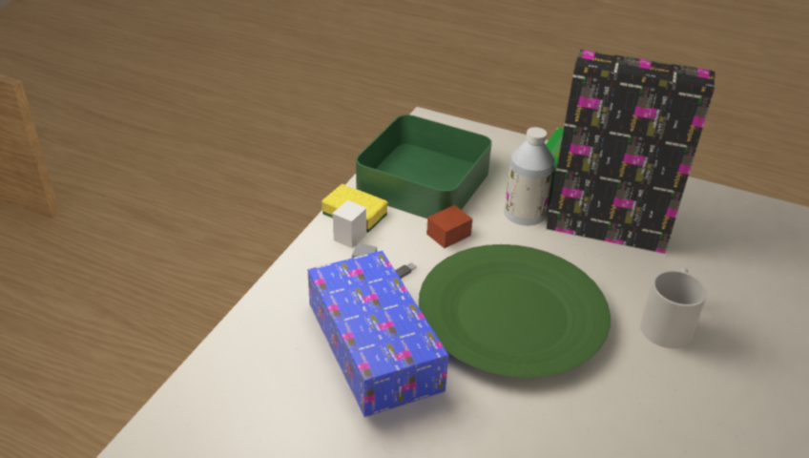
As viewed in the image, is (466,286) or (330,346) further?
(466,286)

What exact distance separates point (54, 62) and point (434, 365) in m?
2.822

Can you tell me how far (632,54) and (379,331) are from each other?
2804 mm

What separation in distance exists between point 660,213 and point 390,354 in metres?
0.499

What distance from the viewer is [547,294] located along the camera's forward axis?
1186 millimetres

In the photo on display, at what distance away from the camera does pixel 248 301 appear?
1162 millimetres

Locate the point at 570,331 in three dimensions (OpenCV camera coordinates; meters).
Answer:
(0.228, 0.141, 1.125)

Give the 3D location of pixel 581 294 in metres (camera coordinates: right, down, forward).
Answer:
(0.255, 0.094, 1.175)

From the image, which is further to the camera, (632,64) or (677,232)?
(677,232)

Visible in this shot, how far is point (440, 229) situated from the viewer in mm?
1255

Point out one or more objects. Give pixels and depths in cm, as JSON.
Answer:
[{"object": "box", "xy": [628, 148], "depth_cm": 118.4}, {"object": "block", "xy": [349, 224], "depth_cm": 123.4}]

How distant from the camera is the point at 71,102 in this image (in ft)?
9.956

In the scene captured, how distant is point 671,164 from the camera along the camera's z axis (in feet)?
3.866

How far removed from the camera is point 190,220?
8.200 feet

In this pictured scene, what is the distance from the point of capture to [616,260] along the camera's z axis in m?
1.258

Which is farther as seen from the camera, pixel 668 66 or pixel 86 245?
pixel 86 245

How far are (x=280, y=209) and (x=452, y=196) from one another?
1352 mm

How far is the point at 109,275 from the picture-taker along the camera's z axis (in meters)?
2.294
